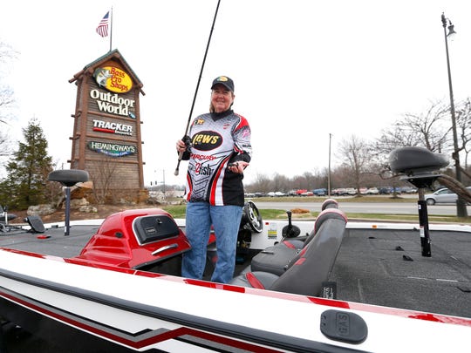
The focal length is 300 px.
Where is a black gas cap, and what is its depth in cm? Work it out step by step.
Location: (344, 326)
Endpoints: (321, 320), (367, 334)
Apparent span = sqrt((367 - 321)^2 + (334 - 320)^2) = 48 px
True span ≈ 18.5 cm
Depth = focal length * true span / apparent span = 300 * 18.5 / 48 = 115.6 cm
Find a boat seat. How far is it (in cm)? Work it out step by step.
Location: (303, 264)
Endpoints: (236, 285), (346, 221)
Apparent span = sqrt((346 - 236)^2 + (285 - 221)^2) = 127 px
True span ≈ 65.7 cm
Depth = focal length * true span / apparent span = 300 * 65.7 / 127 = 155.2 cm
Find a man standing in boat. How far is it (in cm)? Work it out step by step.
Location: (215, 182)
Endpoints: (211, 280), (223, 76)
Apparent span = sqrt((223 - 211)^2 + (280 - 76)^2) = 204 px
True span ≈ 153.1 cm
Depth = focal length * true span / apparent span = 300 * 153.1 / 204 = 225.1 cm
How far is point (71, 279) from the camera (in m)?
1.677
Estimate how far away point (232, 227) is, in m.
2.170
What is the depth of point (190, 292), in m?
1.427
